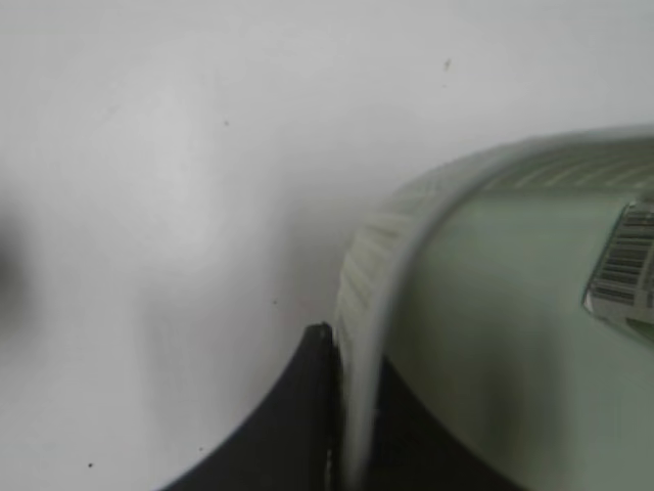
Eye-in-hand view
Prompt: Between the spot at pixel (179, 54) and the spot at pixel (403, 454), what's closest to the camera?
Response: The spot at pixel (403, 454).

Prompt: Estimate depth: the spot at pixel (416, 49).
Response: 18.8 cm or so.

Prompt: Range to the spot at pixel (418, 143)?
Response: Close to 19.1 cm.

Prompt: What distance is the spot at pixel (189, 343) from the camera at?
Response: 19.1 cm from the camera.

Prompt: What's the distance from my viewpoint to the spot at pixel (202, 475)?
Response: Roughly 6.4 cm.

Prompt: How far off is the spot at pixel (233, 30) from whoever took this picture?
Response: The spot at pixel (233, 30) sits about 18.4 cm away.

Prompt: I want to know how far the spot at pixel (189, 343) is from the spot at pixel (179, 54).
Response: The distance is about 10.7 cm.

